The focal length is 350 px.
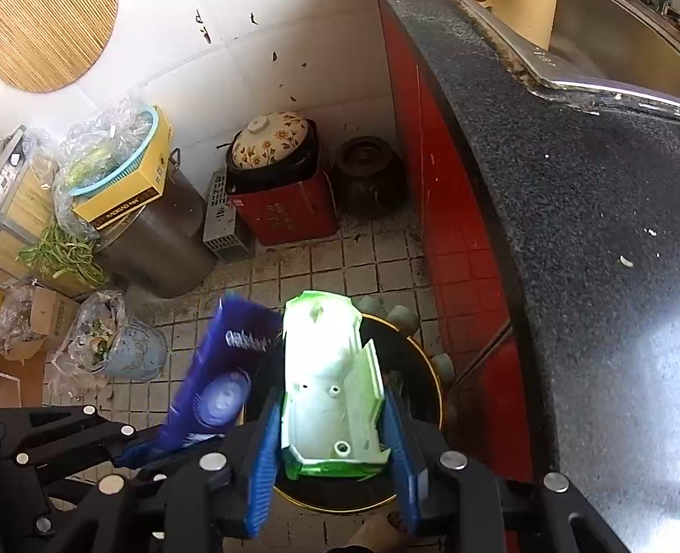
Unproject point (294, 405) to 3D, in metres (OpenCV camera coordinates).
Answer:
(-0.015, 0.042, 0.107)

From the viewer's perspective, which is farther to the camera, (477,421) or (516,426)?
(477,421)

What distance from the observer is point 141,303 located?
114.2cm

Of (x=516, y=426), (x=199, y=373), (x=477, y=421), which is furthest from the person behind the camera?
(x=477, y=421)

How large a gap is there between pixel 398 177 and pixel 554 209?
854 mm

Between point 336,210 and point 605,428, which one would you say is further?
point 336,210

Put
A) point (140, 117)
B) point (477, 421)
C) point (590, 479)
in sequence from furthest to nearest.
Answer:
point (140, 117), point (477, 421), point (590, 479)

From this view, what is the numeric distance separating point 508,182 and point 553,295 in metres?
0.059

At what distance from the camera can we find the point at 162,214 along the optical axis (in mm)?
852

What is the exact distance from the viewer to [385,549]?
0.608 meters

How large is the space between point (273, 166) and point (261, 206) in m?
0.134

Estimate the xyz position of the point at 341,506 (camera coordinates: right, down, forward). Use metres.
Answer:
(0.002, 0.259, 0.326)

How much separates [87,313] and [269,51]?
3.026 ft

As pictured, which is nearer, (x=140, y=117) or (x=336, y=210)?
(x=140, y=117)

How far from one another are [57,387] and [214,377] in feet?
4.538

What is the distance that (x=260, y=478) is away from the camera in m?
0.072

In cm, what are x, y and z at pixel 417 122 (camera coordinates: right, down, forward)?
(13.8, -28.1, 56.8)

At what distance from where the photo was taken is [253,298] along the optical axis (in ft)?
3.415

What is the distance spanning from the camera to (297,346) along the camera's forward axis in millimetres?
124

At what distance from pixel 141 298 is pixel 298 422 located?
1285 mm

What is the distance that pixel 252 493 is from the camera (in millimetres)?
65

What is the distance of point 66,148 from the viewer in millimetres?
632

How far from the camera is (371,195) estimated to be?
940mm
